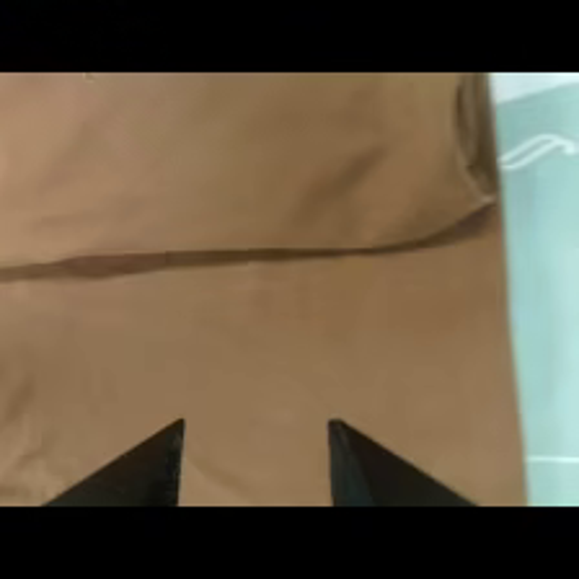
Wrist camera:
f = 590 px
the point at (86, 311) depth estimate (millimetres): 370
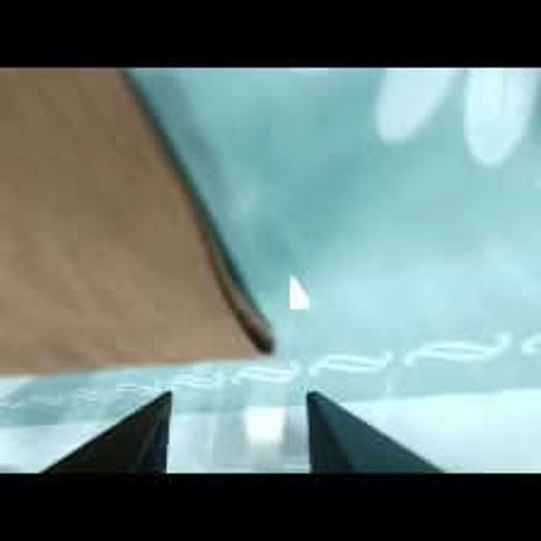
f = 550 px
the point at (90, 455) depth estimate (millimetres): 139
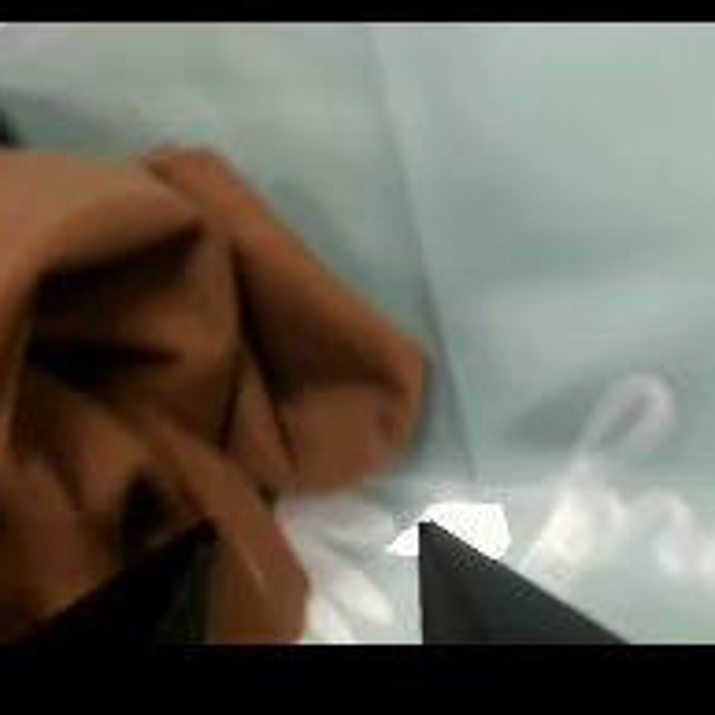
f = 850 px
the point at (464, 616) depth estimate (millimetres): 157
